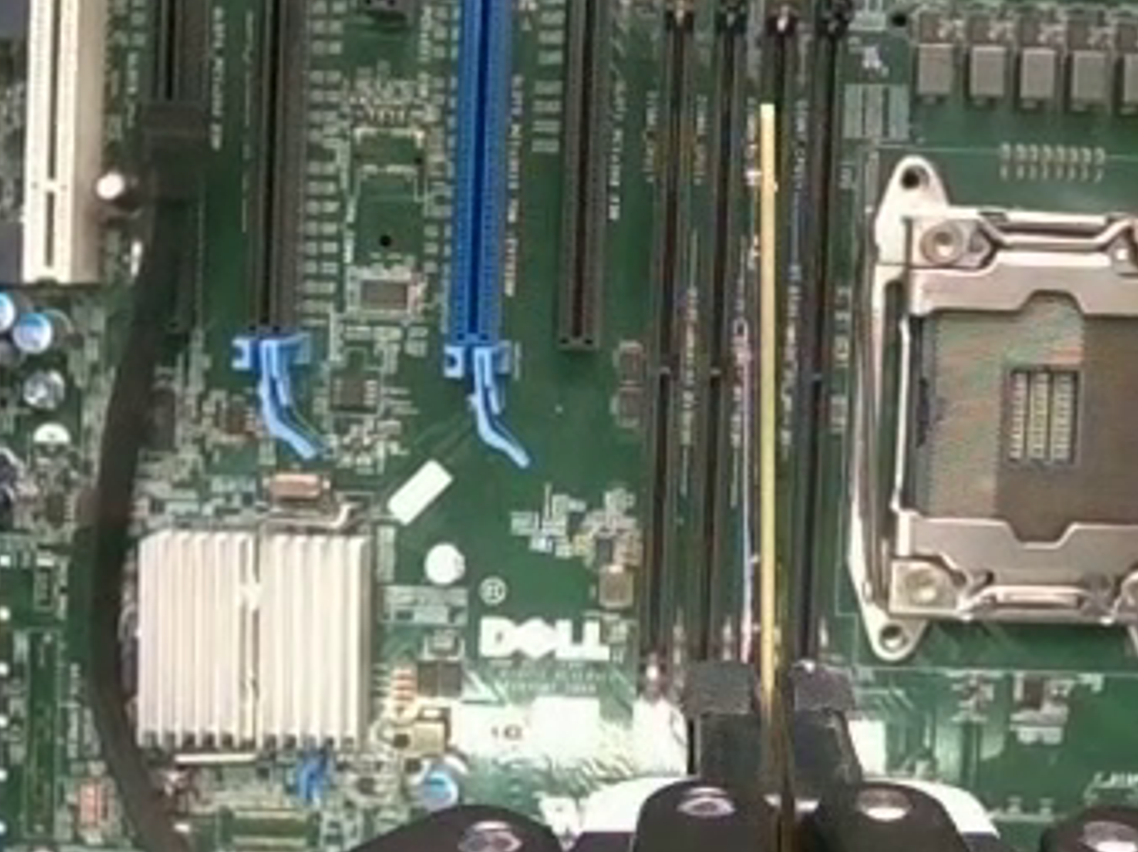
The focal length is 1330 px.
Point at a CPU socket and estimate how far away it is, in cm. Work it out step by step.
Position in the image: (1038, 405)
Edges: (1031, 620), (1046, 212)
Apparent size = sqrt((1046 - 1031)^2 + (620 - 212)^2) = 408 px
Actual size: about 8.3 cm
Depth = focal length * actual size / apparent size = 1330 * 8.3 / 408 = 27.1 cm
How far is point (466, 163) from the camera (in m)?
0.26
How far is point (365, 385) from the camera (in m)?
0.27
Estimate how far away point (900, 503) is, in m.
0.27
